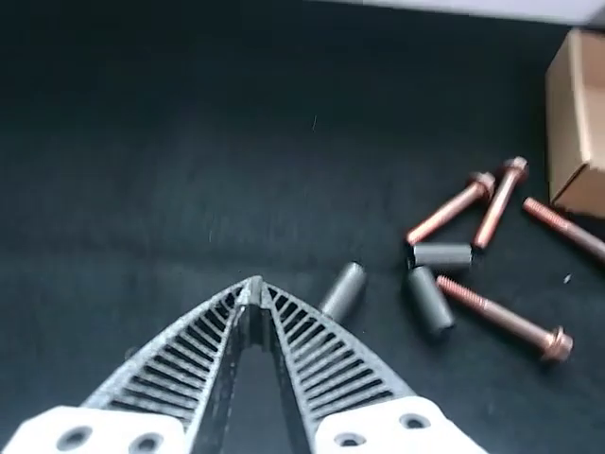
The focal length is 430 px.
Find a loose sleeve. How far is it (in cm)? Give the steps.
Location: (342, 288)
Edge pixels: (334, 284), (357, 299)
Size in the image = √((357 − 334)² + (299 − 284)²) = 27 px
Physical size ≈ 1.4 cm
Depth = focal length × physical size / size in the image = 430 × 1.4 / 27 = 22.3 cm
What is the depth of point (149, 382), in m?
0.087
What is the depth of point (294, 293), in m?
0.239
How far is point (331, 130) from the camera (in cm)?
32.1
